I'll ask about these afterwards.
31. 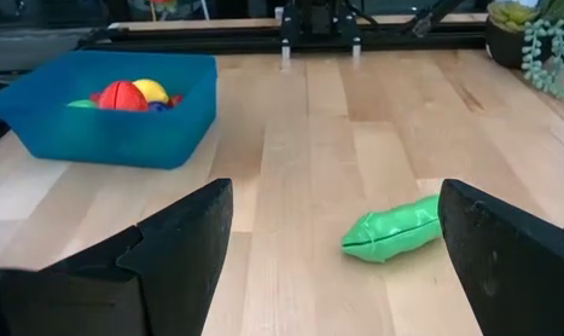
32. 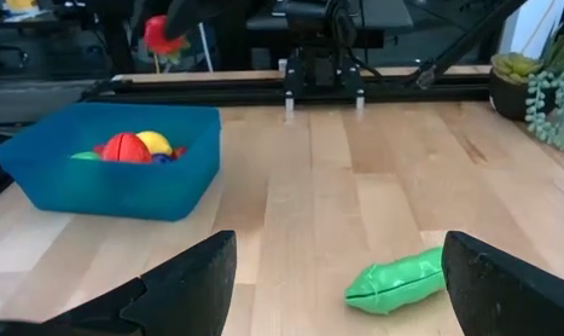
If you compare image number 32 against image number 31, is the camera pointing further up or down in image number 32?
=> up
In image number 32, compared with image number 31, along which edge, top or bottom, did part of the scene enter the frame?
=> top
